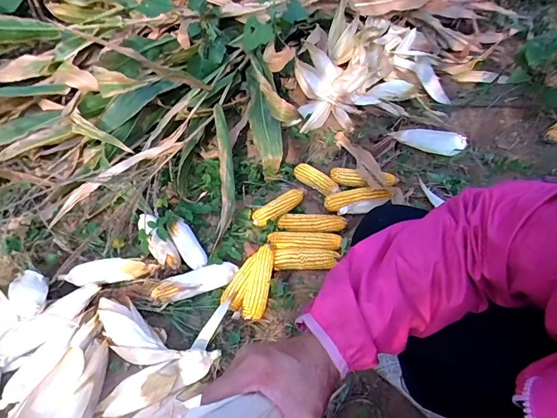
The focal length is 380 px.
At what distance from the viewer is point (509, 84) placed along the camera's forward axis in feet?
3.933

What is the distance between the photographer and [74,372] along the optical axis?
0.755 metres

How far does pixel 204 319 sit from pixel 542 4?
1.843 m

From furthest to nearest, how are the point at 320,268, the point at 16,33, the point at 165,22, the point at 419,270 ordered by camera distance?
the point at 165,22, the point at 16,33, the point at 320,268, the point at 419,270

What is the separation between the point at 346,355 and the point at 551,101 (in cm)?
120.0

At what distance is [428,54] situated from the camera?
136.3 cm

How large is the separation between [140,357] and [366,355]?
588mm

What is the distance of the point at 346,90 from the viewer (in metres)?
1.256

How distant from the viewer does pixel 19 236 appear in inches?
43.57

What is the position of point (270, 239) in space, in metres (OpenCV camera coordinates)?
(-0.019, 0.075, 0.933)

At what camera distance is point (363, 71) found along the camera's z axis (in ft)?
4.012

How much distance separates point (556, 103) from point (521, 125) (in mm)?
117

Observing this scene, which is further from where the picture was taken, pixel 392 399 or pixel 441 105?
pixel 441 105

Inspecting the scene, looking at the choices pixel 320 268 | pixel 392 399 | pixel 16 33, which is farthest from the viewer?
pixel 16 33

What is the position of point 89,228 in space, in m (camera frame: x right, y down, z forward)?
(-0.541, 0.056, 1.106)

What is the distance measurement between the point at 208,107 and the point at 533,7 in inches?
56.44

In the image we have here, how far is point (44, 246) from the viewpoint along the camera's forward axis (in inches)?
42.12

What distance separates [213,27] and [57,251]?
84.0 centimetres

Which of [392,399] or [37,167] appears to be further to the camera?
[37,167]

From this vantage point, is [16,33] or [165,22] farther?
[165,22]

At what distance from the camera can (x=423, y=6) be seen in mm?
1389

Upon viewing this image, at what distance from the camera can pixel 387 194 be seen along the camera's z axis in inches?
38.53

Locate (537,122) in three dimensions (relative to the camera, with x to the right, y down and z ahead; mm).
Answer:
(785, -263, 1122)
